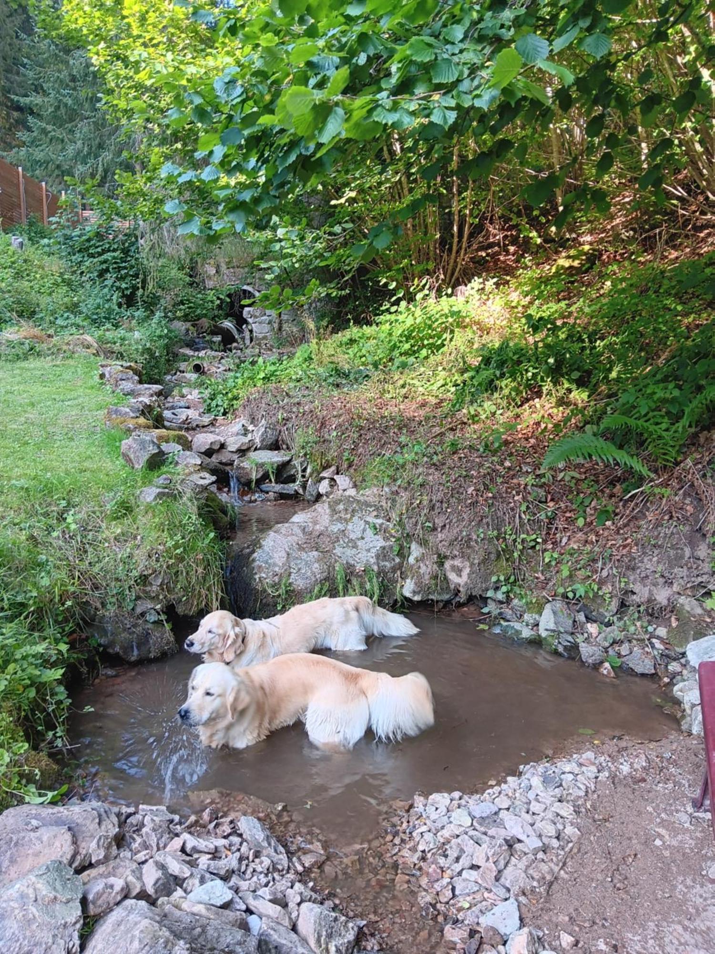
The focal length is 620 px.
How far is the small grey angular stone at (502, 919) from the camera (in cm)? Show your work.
Edges: (481, 928), (516, 902)
Actual size ≈ 18.7 cm
Size in pixels = sqrt((516 - 481)^2 + (928 - 902)^2) = 44 px
Distance = focal length * actual size / size in pixels = 620 * 18.7 / 44 = 263.5 cm
